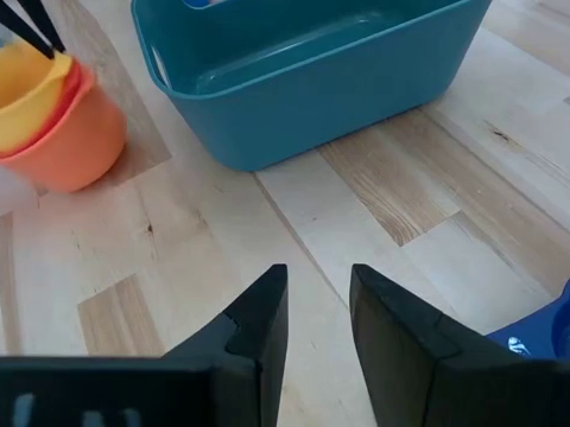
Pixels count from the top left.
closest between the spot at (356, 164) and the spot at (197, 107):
The spot at (197, 107).
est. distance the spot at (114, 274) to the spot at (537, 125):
280 mm.
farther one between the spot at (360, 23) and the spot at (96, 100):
The spot at (360, 23).
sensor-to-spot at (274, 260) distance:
221 mm.
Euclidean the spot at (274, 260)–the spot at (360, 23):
222 mm.
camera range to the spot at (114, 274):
230 mm.
